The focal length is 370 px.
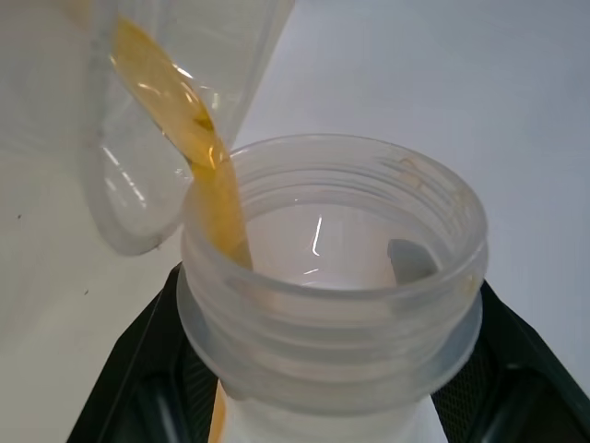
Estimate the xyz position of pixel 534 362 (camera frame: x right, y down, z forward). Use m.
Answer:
(0.042, 0.024, 0.062)

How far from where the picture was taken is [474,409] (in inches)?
2.58

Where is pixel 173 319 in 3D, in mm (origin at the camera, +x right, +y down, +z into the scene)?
(-21, 18, 65)

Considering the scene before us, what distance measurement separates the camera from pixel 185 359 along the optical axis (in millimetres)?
63

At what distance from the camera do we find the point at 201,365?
0.07 m

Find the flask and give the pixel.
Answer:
[176,102]

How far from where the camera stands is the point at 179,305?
0.222 feet

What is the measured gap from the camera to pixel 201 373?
6.7 centimetres

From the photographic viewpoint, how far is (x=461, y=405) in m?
0.07

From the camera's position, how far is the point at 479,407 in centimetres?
6.5

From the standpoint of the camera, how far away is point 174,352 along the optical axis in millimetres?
61
